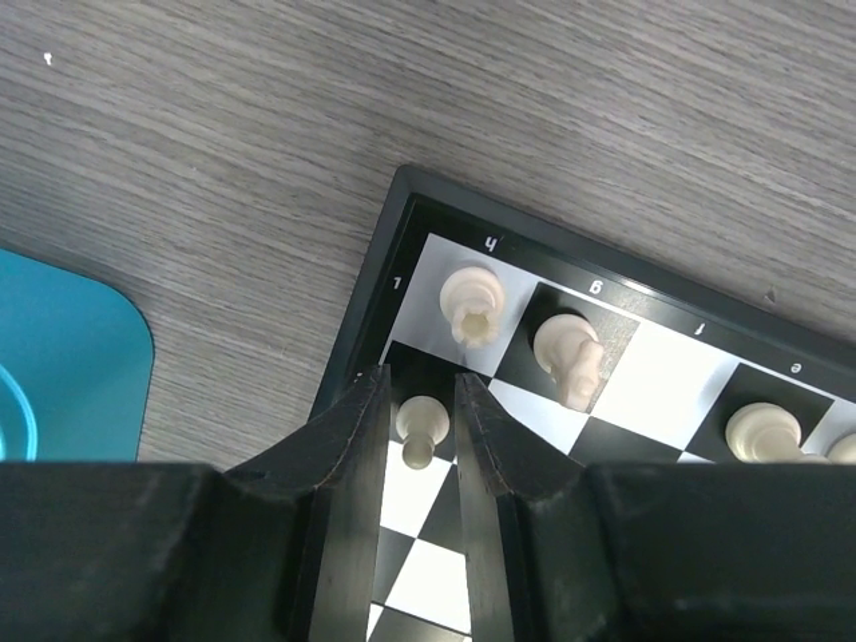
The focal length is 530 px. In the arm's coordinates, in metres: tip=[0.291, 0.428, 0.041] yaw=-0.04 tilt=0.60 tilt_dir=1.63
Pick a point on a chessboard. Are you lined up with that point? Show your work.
Chessboard: at (384, 261)
Going straight down, the gripper lands at: (421, 376)
Offset right in the image ≈ -0.010 m
Offset up in the image ≈ 0.034 m
Image right, in the arm's axes = (cos(yaw), sin(yaw)) = (cos(-0.04), sin(-0.04)) = (0.999, -0.040)
Image up, in the arm's axes = (-sin(yaw), cos(yaw)) = (0.040, 0.999)
Move = offset right × image right + offset up × image up = -0.010 × (0.999, -0.040) + 0.034 × (0.040, 0.999) = (-0.009, 0.034) m
Target = tip + move = (0.291, 0.428) + (-0.009, 0.034) = (0.282, 0.462) m
Distance to move = √((-0.009)² + 0.034²) = 0.035 m
Lined up (within 0.02 m)? 0.035 ≥ 0.02, so no
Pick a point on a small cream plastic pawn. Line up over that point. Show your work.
Small cream plastic pawn: at (417, 431)
Going straight down, the gripper lands at: (421, 376)
Offset right in the image ≈ -0.001 m
Offset up in the image ≈ -0.012 m
Image right, in the arm's axes = (cos(yaw), sin(yaw)) = (cos(-0.04), sin(-0.04)) = (0.999, -0.040)
Image up, in the arm's axes = (-sin(yaw), cos(yaw)) = (0.040, 0.999)
Move = offset right × image right + offset up × image up = -0.001 × (0.999, -0.040) + (-0.012) × (0.040, 0.999) = (-0.001, -0.012) m
Target = tip + move = (0.291, 0.428) + (-0.001, -0.012) = (0.290, 0.416) m
Distance to move = √((-0.001)² + (-0.012)²) = 0.012 m
Lined up before moving (within 0.02 m)? 0.012 < 0.02, so yes
